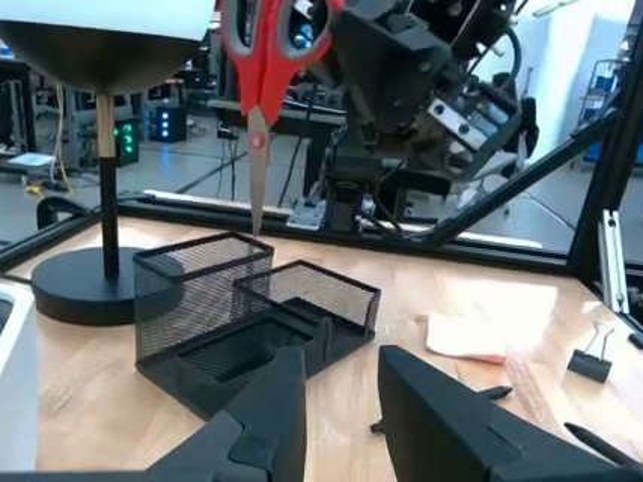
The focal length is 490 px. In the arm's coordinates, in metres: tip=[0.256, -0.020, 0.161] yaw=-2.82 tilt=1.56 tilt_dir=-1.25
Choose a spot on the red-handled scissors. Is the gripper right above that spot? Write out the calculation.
Red-handled scissors: at (258, 68)
Spot straight below the gripper: below the image
Error right in the image ≈ -0.038 m
Error up in the image ≈ 0.189 m
Image right, in the arm's axes = (cos(yaw), sin(yaw)) = (cos(-2.82), sin(-2.82)) = (-0.949, -0.316)
Image up, in the arm's axes = (-sin(yaw), cos(yaw)) = (0.316, -0.949)
Move = error right × image right + error up × image up = -0.038 × (-0.949, -0.316) + 0.189 × (0.316, -0.949) = (0.096, -0.167) m
Target = tip + move = (0.256, -0.020) + (0.096, -0.167) = (0.352, -0.187) m
Length of the move = √(0.096² + (-0.167)²) = 0.193 m
Lined up (within 0.02 m)? 0.193 ≥ 0.02, so no
